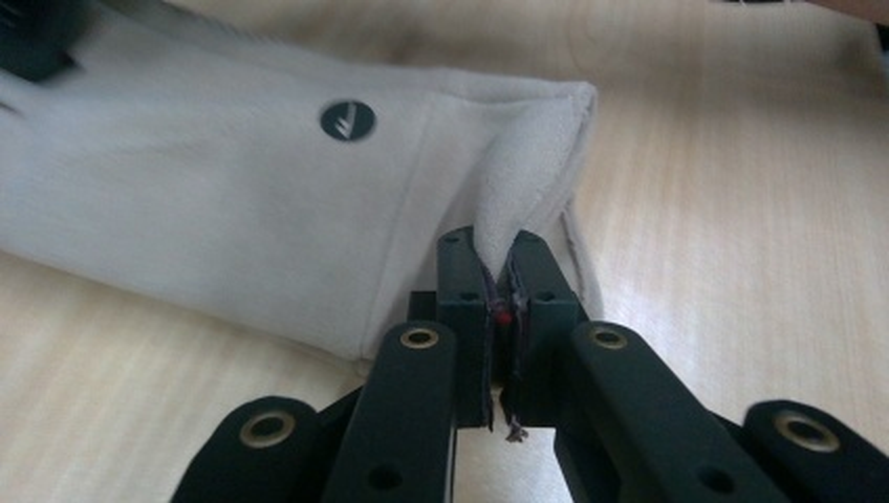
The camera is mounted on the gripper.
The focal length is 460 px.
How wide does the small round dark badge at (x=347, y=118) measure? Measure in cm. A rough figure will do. 2 cm
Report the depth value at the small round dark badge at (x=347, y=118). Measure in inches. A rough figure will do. 6 in
